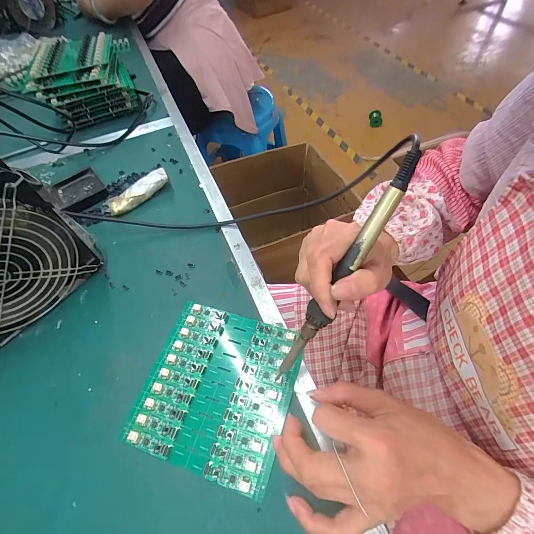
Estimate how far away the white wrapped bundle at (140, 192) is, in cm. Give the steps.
Edge pixels: (108, 212), (166, 174)
True size ≈ 9.8 cm
Size in pixels = sqrt((166 - 108)^2 + (212 - 174)^2) = 69 px
Focal length ≈ 300 px
Depth = focal length * true size / size in pixels = 300 * 9.8 / 69 = 42.6 cm
